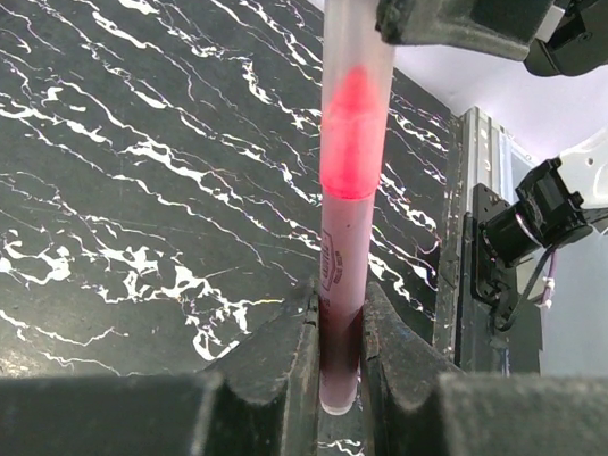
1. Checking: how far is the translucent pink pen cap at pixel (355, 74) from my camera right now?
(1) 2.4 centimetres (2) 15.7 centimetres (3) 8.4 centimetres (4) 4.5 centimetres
(3)
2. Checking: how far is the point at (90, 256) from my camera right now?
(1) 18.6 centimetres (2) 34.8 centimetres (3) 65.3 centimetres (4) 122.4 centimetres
(2)
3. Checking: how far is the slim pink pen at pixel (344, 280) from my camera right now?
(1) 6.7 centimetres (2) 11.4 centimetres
(2)
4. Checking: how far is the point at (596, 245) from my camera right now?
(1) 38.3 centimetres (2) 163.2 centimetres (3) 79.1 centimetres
(3)
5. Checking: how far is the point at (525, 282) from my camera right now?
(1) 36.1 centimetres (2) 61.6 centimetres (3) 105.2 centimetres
(2)
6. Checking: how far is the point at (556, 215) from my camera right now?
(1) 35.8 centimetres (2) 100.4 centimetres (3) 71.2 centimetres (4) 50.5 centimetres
(4)
